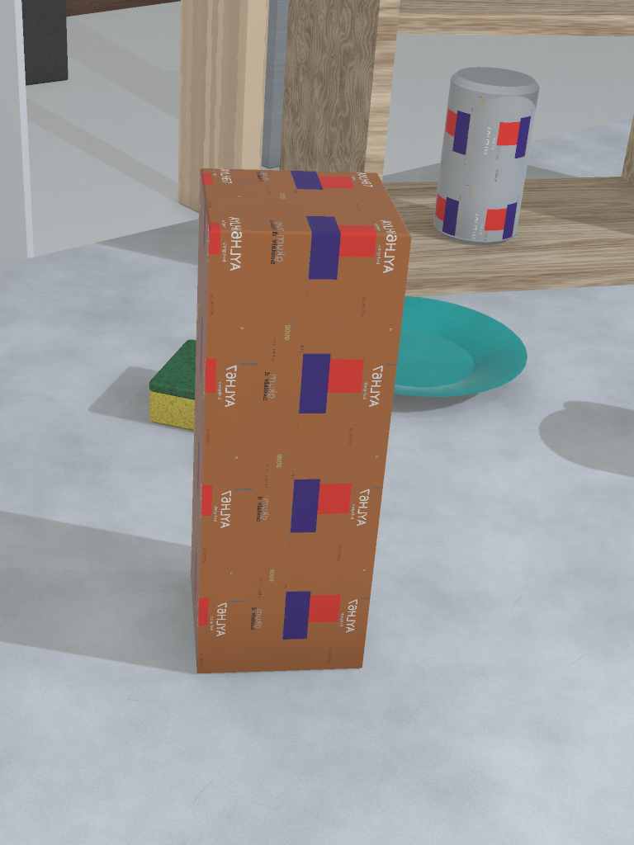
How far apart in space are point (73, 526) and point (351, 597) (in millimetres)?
166

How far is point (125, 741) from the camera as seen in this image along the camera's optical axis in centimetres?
47.2

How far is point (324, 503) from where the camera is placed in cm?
47.3

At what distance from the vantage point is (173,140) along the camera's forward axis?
336.8 cm

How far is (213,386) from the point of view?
441 millimetres

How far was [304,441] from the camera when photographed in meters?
0.457

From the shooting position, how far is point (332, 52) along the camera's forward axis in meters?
0.860

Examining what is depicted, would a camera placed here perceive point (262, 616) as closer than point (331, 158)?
Yes

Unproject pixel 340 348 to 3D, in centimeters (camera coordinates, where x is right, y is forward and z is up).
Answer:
(0.9, 44.0, 2.7)

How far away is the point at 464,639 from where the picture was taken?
54.0 centimetres

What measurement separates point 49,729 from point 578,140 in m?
0.967

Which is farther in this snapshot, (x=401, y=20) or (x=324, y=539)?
(x=401, y=20)

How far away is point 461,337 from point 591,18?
0.230 meters

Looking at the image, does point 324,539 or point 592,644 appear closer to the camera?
point 324,539

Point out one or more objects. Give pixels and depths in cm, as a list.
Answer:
- can (484, 154): 89.7 cm

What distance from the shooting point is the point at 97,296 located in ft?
2.739

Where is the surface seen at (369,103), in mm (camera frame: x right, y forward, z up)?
(34, 794, 209)

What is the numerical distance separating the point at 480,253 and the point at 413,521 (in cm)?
35.7
